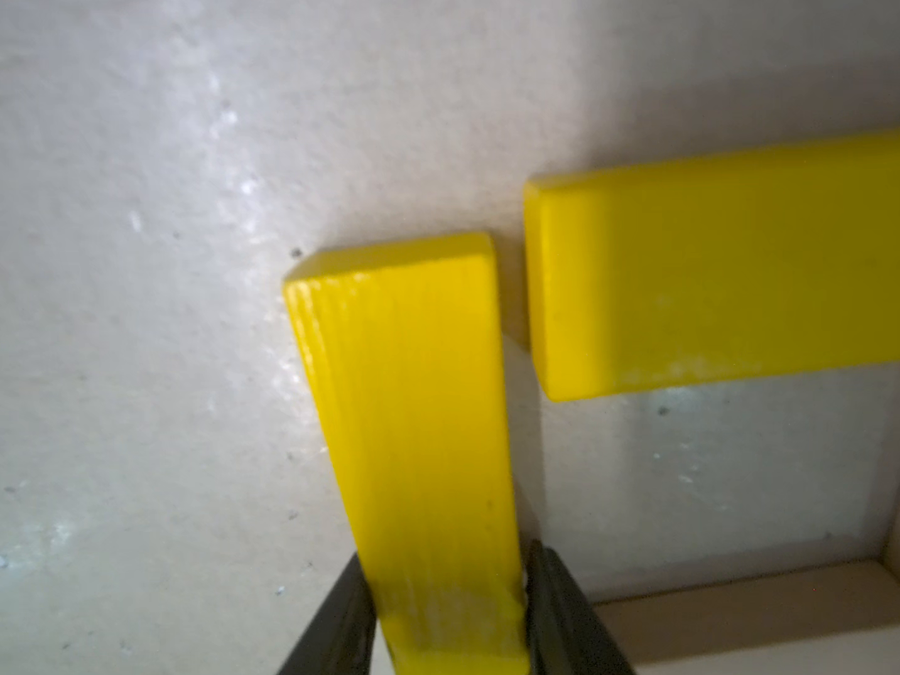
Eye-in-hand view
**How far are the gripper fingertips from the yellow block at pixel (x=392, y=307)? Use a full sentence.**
The yellow block at pixel (x=392, y=307) lies roughly 2.6 inches from the fingertips.

